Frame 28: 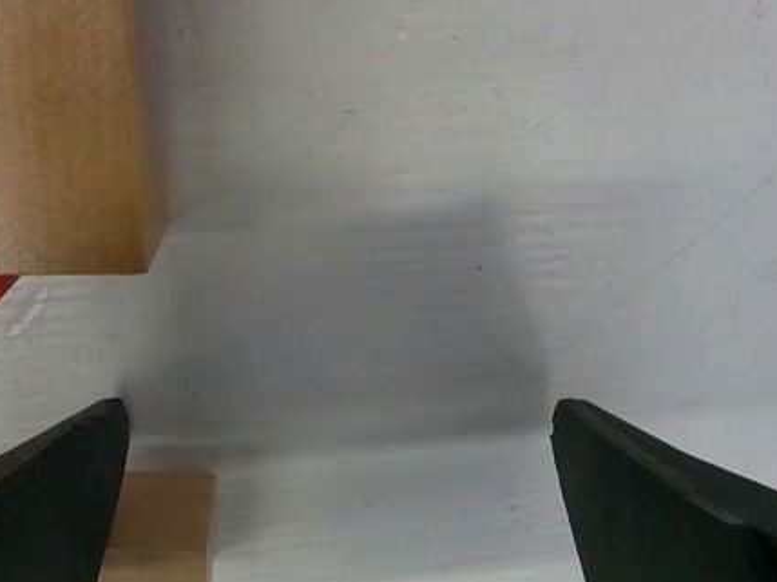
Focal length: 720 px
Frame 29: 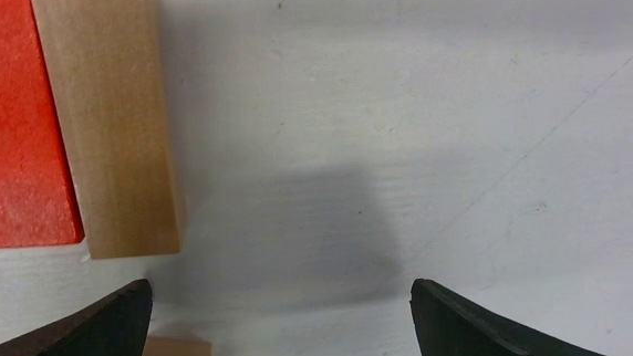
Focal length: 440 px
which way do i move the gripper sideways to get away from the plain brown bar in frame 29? Right.
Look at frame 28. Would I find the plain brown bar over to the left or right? Left.
